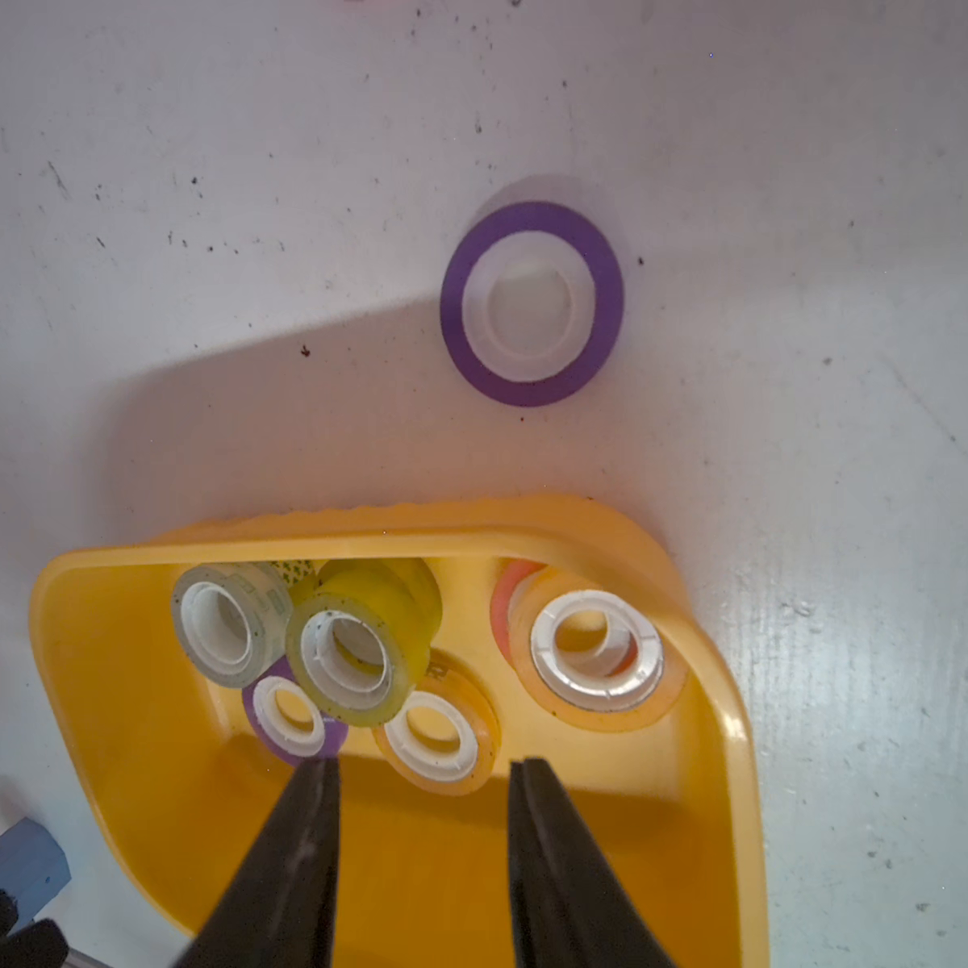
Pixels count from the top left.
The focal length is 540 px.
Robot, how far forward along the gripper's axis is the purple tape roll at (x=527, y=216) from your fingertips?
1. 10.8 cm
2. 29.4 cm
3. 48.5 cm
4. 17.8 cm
1

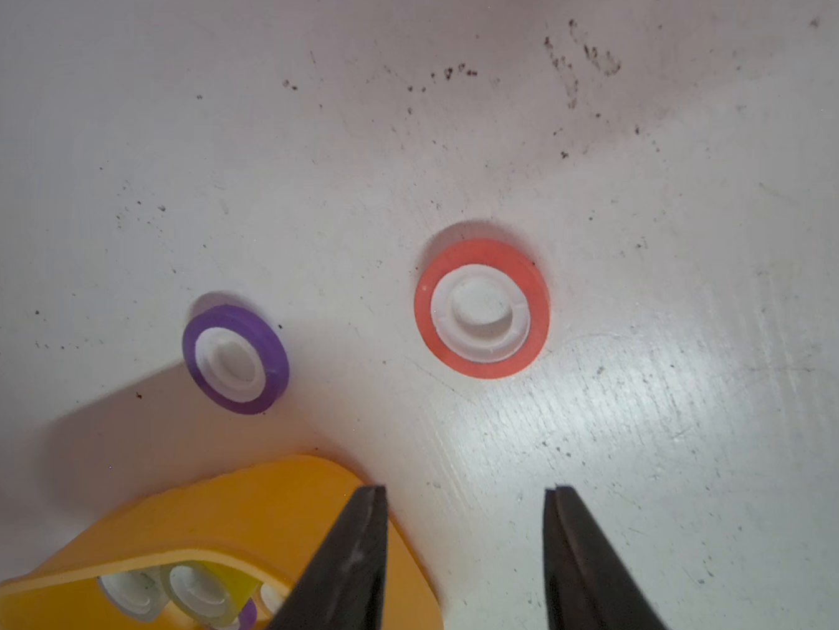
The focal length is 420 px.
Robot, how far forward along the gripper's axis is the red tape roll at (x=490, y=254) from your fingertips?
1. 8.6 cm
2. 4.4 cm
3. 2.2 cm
1

